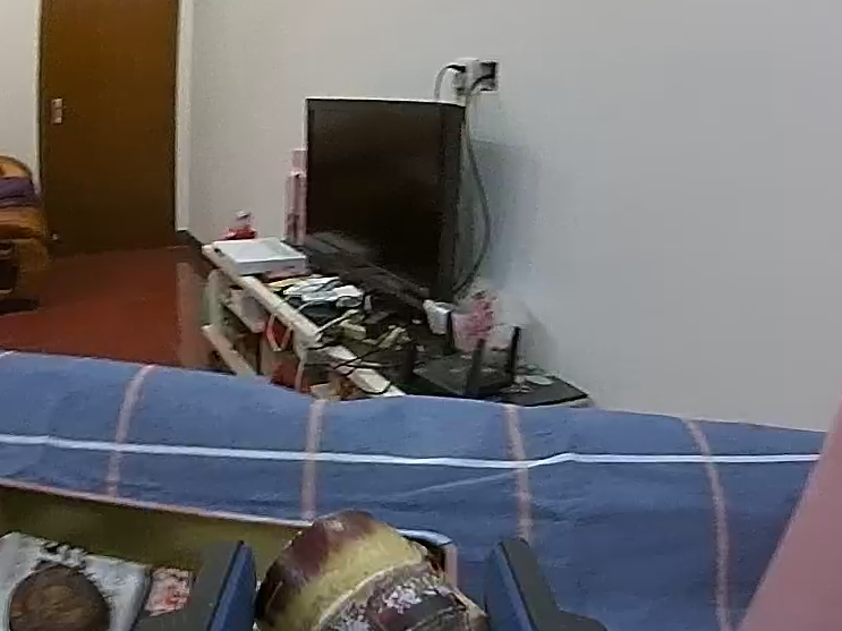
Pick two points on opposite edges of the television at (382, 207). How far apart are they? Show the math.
Real span ≈ 49.4 cm
Endpoints: (381, 292), (385, 100)
Span in the image = sqrt((385 - 381)^2 + (292 - 100)^2) = 192 px
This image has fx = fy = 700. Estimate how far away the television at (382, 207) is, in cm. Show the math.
Depth = focal length * real span / span in the image = 700 * 49.4 / 192 = 180.1 cm
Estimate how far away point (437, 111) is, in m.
1.486
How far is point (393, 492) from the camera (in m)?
0.290
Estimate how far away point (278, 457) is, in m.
0.300
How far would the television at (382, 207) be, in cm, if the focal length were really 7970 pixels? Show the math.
Depth = focal length * real span / span in the image = 7970 * 49.4 / 192 = 2050.6 cm
